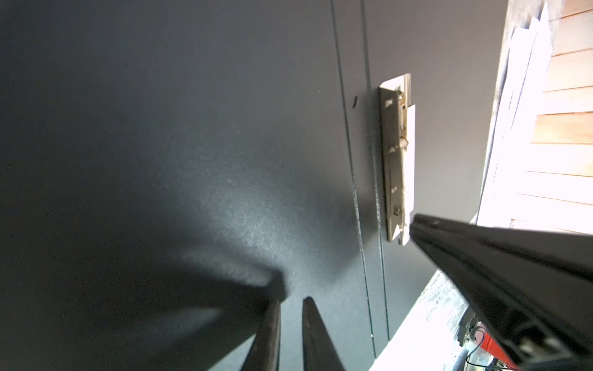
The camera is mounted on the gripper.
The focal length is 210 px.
Query: How far is the metal clip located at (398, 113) from the fingertips, broken down into sideways, up-down and forward-back? A rough figure will do.
Result: Right by 58 mm; up by 73 mm; forward by 51 mm
